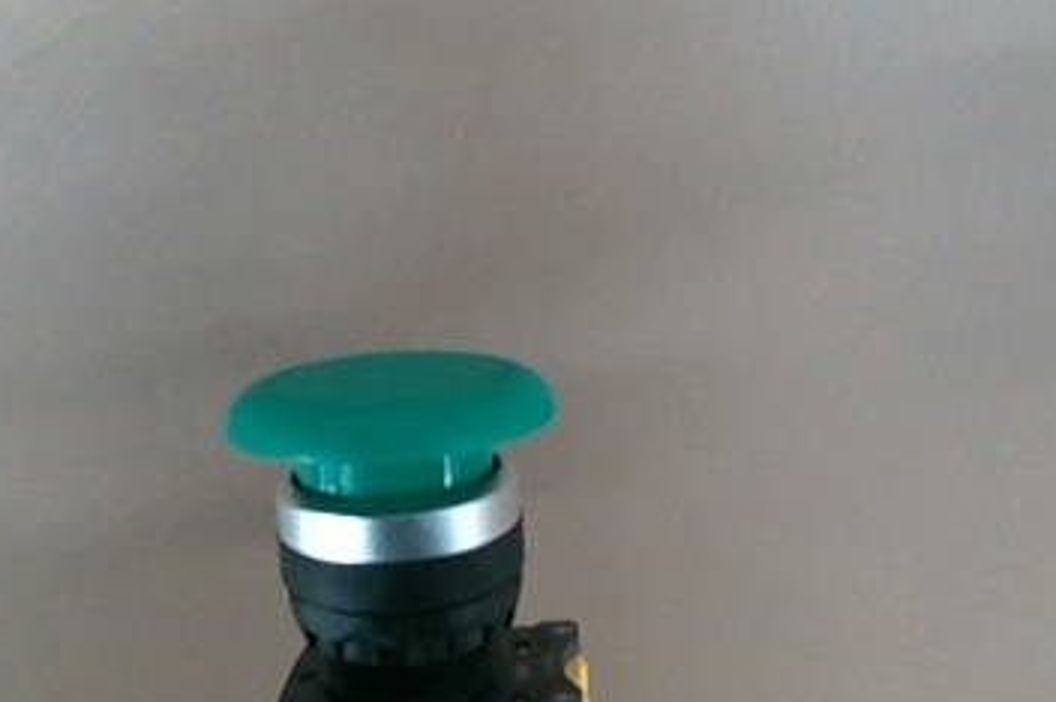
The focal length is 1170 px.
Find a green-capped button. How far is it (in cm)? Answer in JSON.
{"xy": [367, 424], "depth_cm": 13.7}
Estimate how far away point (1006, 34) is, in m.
0.260
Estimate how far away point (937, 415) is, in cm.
29.6
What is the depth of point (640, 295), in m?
0.294
